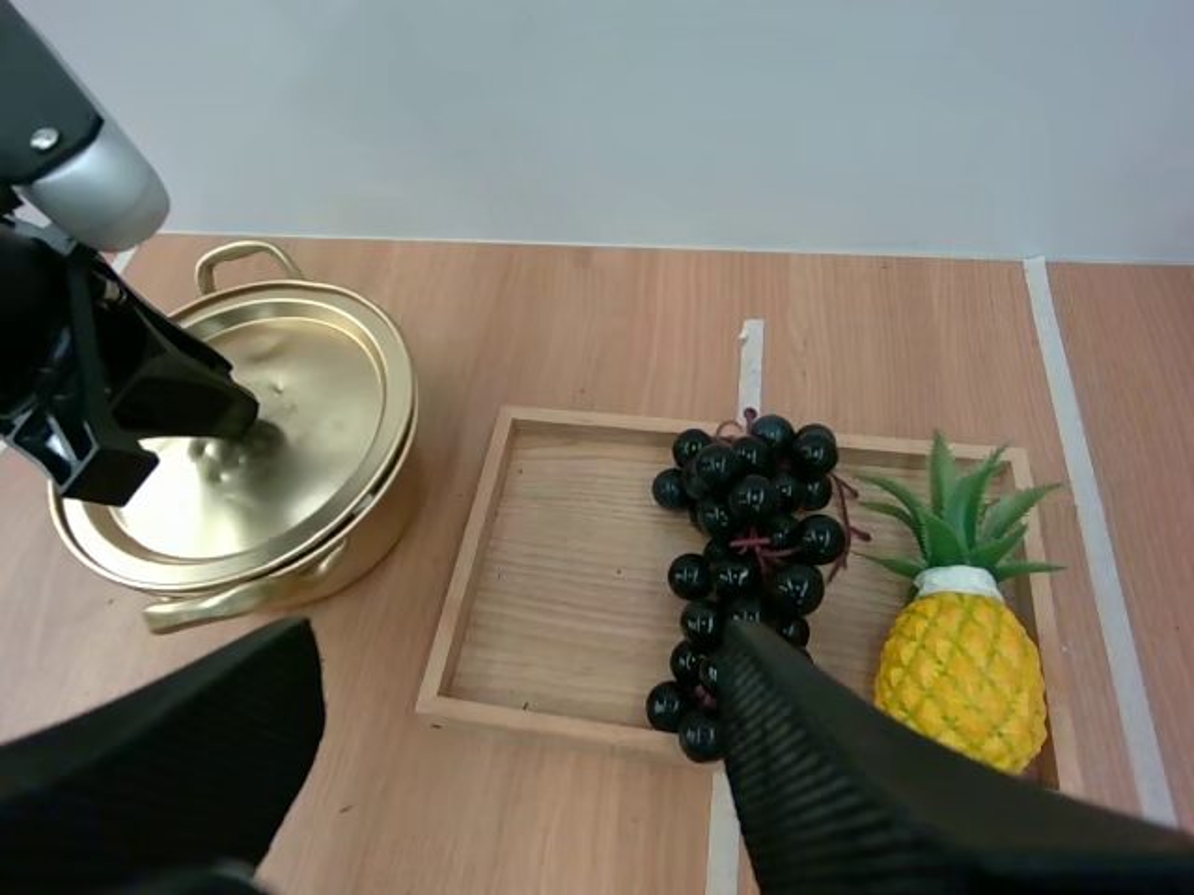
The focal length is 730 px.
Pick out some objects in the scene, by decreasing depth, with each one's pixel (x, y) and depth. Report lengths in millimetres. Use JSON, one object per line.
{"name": "gold pot lid", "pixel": [331, 375], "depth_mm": 346}
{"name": "gold metal pot", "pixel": [383, 519], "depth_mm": 343}
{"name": "wooden tray", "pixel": [558, 618], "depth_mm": 338}
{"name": "black grape bunch", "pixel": [767, 500], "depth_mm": 295}
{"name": "yellow toy pineapple", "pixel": [959, 668], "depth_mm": 254}

